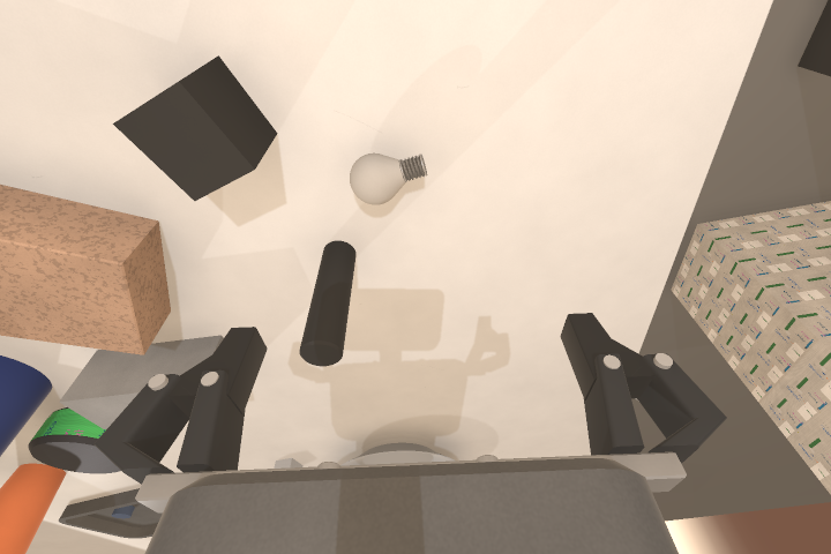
Operator: What direction, left or right, puts the gripper in line with the block located at column 201, row 130?
Robot: Left
Operator: How far left/right must the TCP travel to sit in line with the bulb?
Robot: 14 millimeters left
Operator: Check: the block located at column 129, row 375 lies to the left of the end effector? Yes or no?
Robot: Yes
Operator: Distance from the end of the fingers to the box located at column 47, row 268, please.
Robot: 201 millimeters
